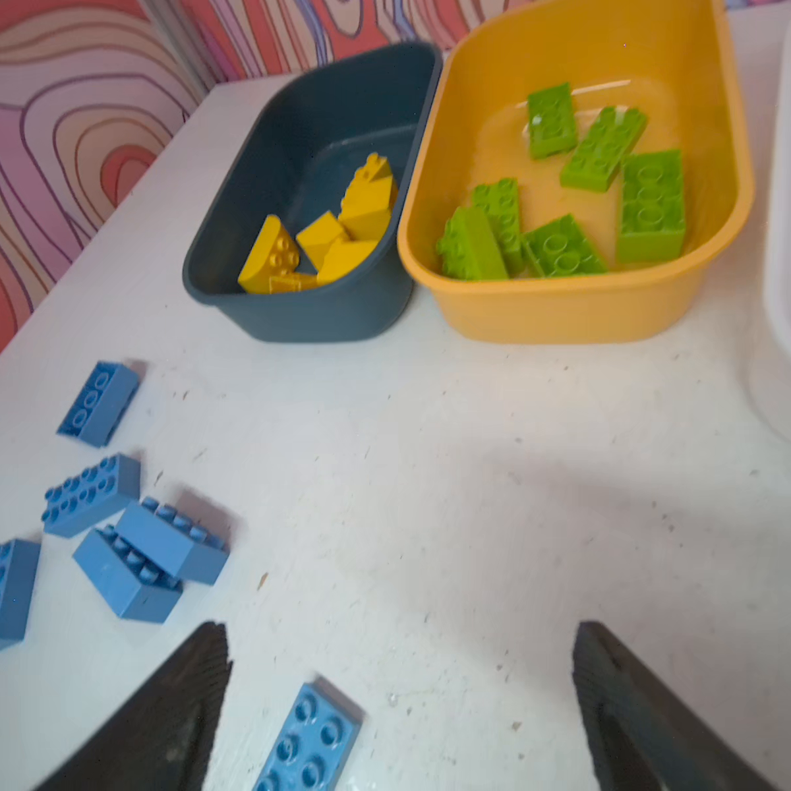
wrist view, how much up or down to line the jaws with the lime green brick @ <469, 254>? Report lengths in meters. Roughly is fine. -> Up: 0.04 m
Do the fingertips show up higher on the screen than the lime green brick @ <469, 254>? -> No
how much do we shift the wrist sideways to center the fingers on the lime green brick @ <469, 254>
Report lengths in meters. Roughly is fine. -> Right: 0.05 m
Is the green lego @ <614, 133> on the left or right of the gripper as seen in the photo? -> Right
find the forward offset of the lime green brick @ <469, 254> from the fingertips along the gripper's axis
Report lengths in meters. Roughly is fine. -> 0.20 m
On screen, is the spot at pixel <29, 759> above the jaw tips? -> No
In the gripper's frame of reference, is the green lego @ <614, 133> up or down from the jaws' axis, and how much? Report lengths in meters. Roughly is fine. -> Up: 0.10 m
